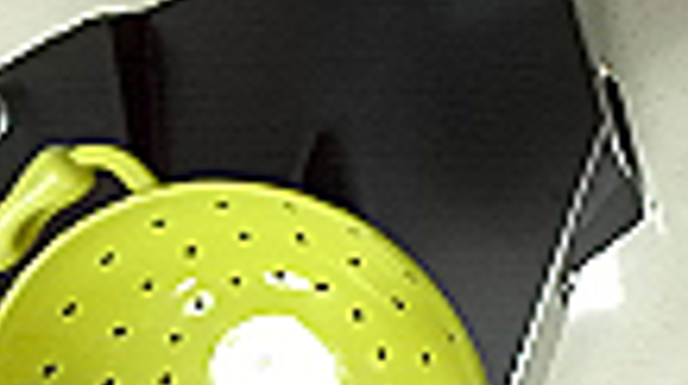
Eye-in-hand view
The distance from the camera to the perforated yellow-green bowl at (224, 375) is 0.163 m.
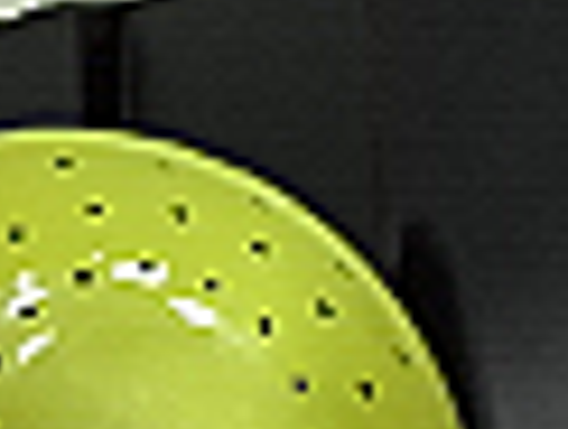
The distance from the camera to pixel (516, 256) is 0.403 m.
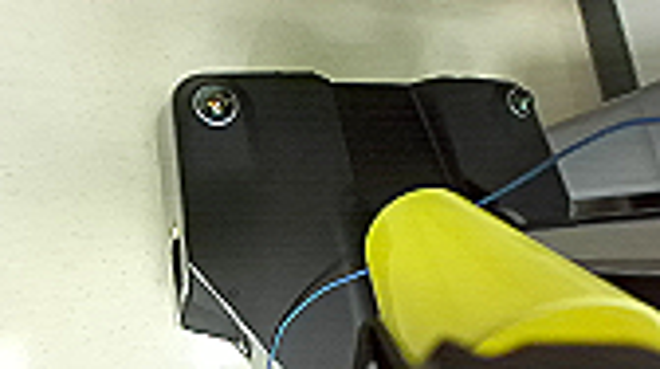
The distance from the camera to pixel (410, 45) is 0.981 m.
